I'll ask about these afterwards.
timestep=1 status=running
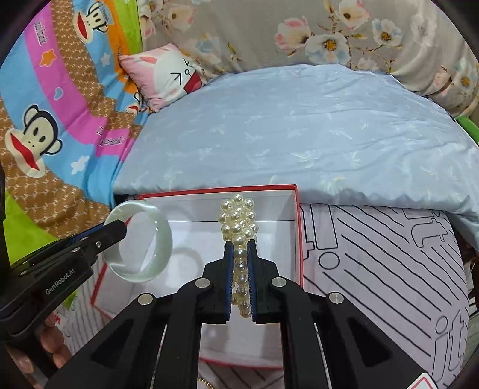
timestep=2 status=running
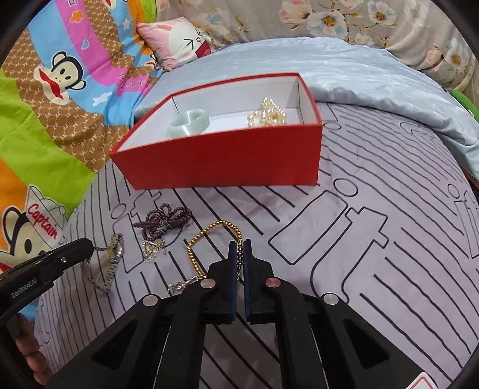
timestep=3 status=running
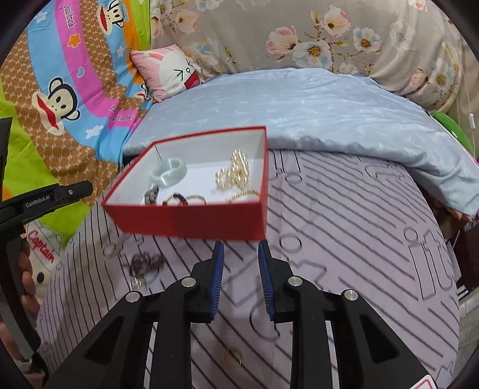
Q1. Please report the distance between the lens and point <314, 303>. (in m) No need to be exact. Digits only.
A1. 0.06

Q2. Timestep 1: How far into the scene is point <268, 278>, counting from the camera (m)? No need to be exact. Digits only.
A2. 0.08

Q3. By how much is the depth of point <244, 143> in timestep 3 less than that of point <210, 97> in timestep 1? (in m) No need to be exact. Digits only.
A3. 0.29

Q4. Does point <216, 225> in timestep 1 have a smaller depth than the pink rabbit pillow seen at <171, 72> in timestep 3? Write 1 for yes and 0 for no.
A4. 1

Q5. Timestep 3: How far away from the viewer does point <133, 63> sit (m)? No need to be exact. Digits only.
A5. 0.63

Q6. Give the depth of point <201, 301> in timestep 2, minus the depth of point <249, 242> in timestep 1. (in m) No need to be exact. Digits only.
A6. -0.05

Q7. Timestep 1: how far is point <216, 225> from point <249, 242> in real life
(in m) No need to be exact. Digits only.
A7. 0.15

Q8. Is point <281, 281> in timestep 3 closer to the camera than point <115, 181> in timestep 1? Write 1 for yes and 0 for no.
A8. 1

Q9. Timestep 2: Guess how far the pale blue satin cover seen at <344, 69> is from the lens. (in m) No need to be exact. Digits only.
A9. 0.32

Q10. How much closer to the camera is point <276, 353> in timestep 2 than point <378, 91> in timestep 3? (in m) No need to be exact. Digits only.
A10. 0.51

